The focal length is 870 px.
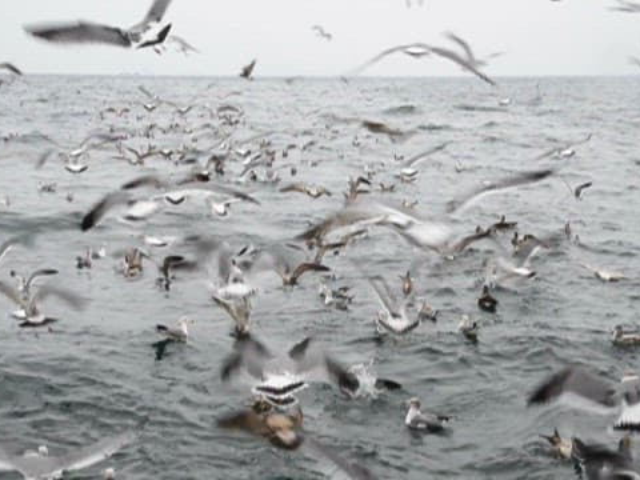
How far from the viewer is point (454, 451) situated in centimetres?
940

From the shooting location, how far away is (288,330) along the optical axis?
13468 mm

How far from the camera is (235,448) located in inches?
363

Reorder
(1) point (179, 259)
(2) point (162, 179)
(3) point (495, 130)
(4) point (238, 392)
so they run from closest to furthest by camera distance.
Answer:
(4) point (238, 392)
(2) point (162, 179)
(1) point (179, 259)
(3) point (495, 130)

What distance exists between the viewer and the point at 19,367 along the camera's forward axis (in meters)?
11.5

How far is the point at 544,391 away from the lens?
8.02m

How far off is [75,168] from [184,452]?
20.0 metres

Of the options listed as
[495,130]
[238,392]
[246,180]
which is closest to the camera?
[238,392]

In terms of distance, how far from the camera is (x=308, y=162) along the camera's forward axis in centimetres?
3457

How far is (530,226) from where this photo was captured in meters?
22.0

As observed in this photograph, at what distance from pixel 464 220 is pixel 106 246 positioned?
9.18 m

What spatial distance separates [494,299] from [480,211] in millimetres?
9709

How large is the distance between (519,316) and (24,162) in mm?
26067

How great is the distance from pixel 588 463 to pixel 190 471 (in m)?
3.83

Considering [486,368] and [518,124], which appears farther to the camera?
[518,124]

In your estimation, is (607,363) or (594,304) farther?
(594,304)

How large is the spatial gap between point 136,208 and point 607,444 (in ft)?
26.1

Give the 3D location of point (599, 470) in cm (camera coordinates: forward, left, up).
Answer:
(757, -239, -197)

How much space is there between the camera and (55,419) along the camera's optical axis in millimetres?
9918

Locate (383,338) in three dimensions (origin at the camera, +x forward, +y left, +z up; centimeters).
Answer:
(1309, -95, -147)

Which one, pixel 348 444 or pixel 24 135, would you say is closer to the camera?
pixel 348 444

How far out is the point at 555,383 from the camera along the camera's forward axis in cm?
809

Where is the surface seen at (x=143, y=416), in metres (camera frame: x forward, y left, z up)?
(10.09, 2.06, -2.06)
